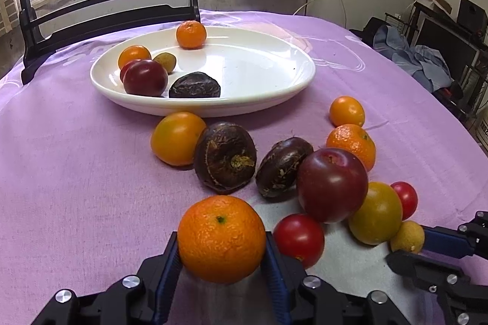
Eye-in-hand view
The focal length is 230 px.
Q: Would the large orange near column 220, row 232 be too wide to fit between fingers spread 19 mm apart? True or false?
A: True
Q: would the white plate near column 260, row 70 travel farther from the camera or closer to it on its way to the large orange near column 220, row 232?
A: Closer
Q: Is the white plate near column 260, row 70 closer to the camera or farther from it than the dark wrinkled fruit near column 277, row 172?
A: Farther
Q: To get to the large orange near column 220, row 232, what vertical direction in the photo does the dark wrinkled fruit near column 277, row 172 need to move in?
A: Down
